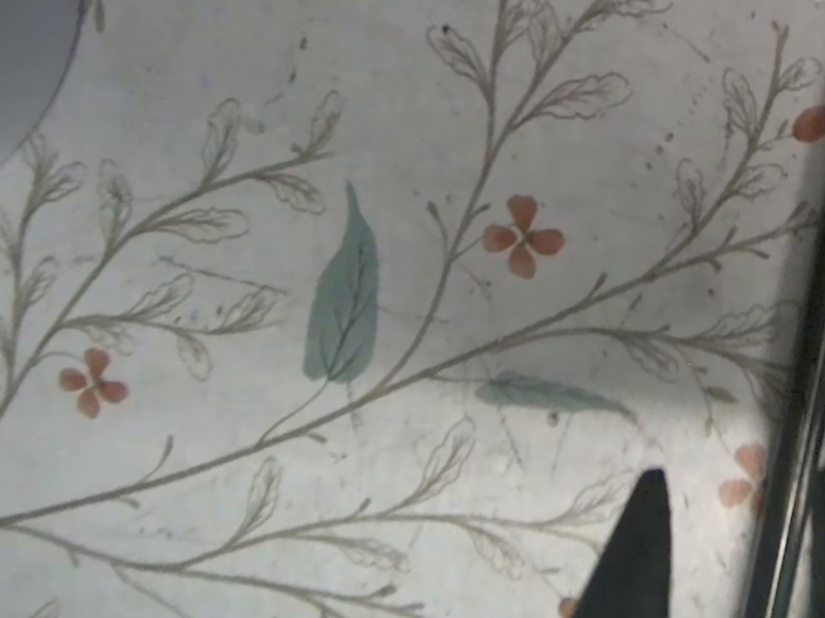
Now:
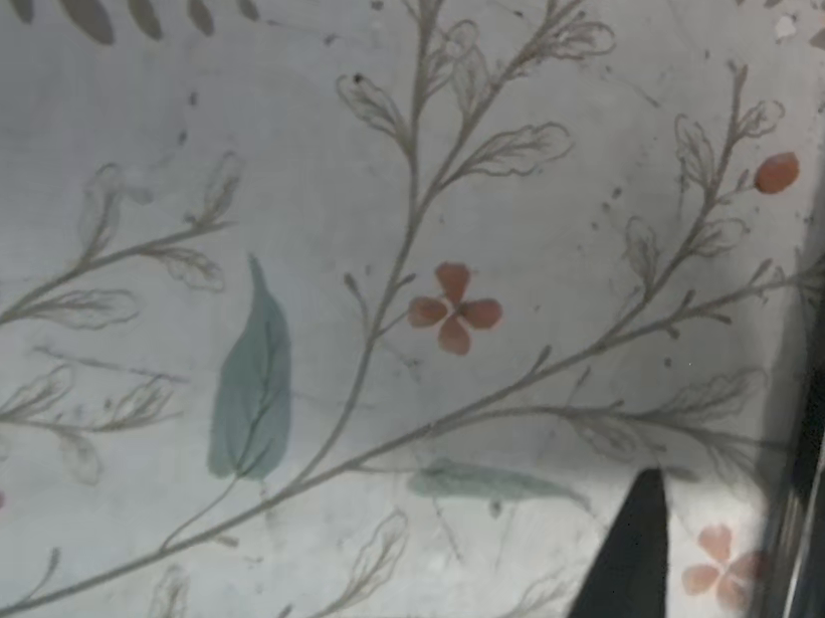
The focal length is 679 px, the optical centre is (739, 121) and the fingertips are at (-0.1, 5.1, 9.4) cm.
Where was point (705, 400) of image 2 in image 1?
[742, 328]
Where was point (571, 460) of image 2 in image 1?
[621, 377]
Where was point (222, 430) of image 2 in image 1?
[316, 337]
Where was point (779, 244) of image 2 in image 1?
[812, 188]
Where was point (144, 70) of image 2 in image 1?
[262, 17]
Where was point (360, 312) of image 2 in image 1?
[440, 236]
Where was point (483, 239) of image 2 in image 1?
[550, 175]
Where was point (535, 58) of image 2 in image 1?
[600, 15]
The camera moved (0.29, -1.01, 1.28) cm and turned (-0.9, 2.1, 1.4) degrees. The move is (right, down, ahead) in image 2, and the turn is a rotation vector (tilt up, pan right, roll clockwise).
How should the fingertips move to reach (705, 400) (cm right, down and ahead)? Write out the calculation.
Match in image 1: (742, 328)
Lens distortion: small
Without the rotation = (742, 328) rotated by (0.9, -2.1, -1.4) degrees = (722, 317)
Shift in y = 317 − 400 = -83 px
Pixels from centre = 317 − 121 = 196 px
Depth = (focal length × move down − pixels from centre × move ahead) ÷ shift = (679 × (-1.01) − 196 × 1.28) ÷ (-83) = (-685.79 − 250.88) ÷ (-83) = -936.67 ÷ (-83) = 11.3 cm
Right of the camera ≈ -0.6 cm
Down from the camera ≈ 4.4 cm
Offset = (right, down, depth) − fingertips = (-0.6, 4.4, 11.3) − (-0.1, 5.1, 9.4) = (-0.5, -0.7, 1.9) cm
Between the fingers? no
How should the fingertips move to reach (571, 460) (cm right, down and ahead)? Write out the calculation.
Match in image 1: (621, 377)
Lens distortion: small
Without the rotation = (621, 377) rotated by (0.9, -2.1, -1.4) degrees = (602, 370)
Shift in y = 370 − 460 = -90 px
Pixels from centre = 370 − 121 = 249 px
Depth = (focal length × move down − pixels from centre × move ahead) ÷ shift = (679 × (-1.01) − 249 × 1.28) ÷ (-90) = (-685.79 − 318.72) ÷ (-90) = -1004.51 ÷ (-90) = 11.2 cm
Right of the camera ≈ -2.8 cm
Down from the camera ≈ 5.2 cm
Offset = (right, down, depth) − fingertips = (-2.8, 5.2, 11.2) − (-0.1, 5.1, 9.4) = (-2.7, 0.1, 1.8) cm
Between the fingers? maybe
